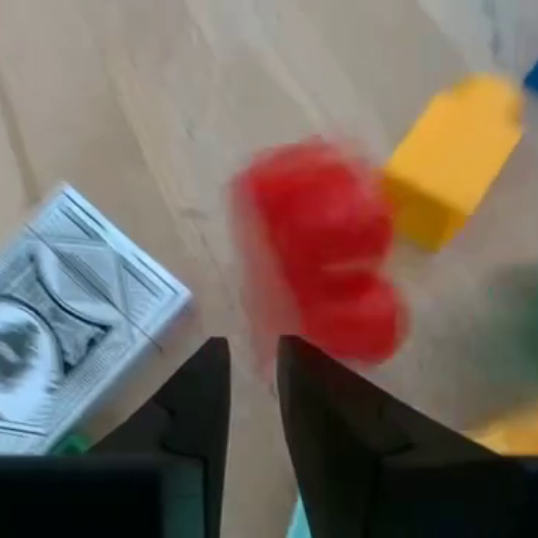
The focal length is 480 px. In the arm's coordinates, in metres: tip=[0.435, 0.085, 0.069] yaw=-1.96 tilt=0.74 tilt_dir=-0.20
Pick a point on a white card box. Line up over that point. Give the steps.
White card box: at (39, 344)
Where the gripper would land: (265, 389)
Offset right in the picture ≈ -0.073 m
Offset up in the picture ≈ 0.013 m
Picture right, in the arm's axes = (cos(yaw), sin(yaw)) = (cos(-1.96), sin(-1.96)) = (-0.379, -0.925)
Picture up, in the arm's axes = (-sin(yaw), cos(yaw)) = (0.925, -0.379)
Move = offset right × picture right + offset up × picture up = -0.073 × (-0.379, -0.925) + 0.013 × (0.925, -0.379) = (0.040, 0.063) m
New position = tip + move = (0.435, 0.085) + (0.040, 0.063) = (0.475, 0.148) m
Length of the move = √(0.040² + 0.063²) = 0.075 m
Already lined up (within 0.02 m)? 0.075 ≥ 0.02, so no
